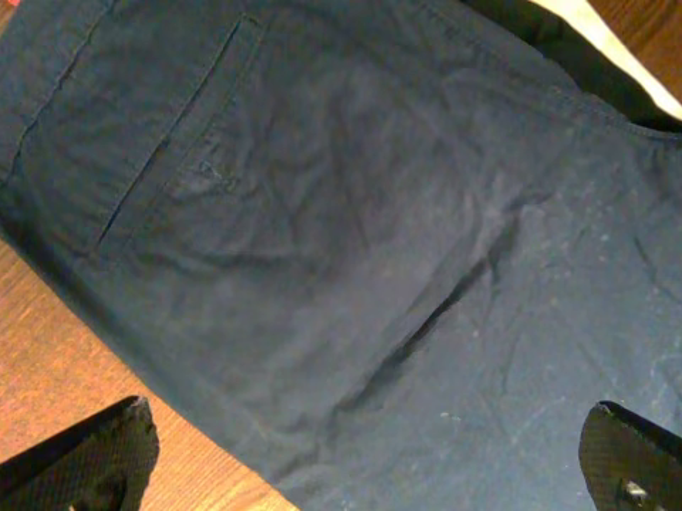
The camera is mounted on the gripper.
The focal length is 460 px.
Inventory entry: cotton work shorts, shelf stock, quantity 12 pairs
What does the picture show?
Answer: A dark, wrinkled garment lies on a wooden surface, with dark gripper tips at the bottom corners.
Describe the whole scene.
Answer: A dark blue-grey piece of clothing with a pocket slit and visible creases fills most of the view, resting on a brown wooden surface. Two dark gripper fingers show at the bottom left and right. A pale strip and some black material are visible at the top right.
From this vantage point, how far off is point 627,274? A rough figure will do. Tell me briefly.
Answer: Estimated at 266mm.
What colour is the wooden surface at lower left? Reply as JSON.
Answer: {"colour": "brown"}
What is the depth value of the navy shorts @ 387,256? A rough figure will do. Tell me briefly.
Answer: The navy shorts @ 387,256 sits about 256mm away.
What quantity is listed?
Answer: 12 pairs
